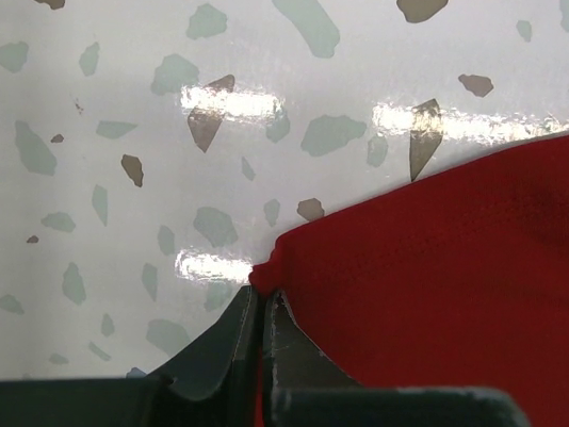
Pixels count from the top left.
Now determine: pixel 226,79 or pixel 261,302, which is farther from the camera?
=> pixel 226,79
Say the depth of pixel 310,85. Use cm.
=> 14.2
what depth is pixel 415,30 at
Use cm.
=> 13.5
Between pixel 493,175 and pixel 261,302, how far is it (cm)?
=> 8.8
Range to pixel 342,145 (cm)?
=> 14.4
Work out how far pixel 493,175 is from the camera's viewpoint. Use cm.
=> 13.8
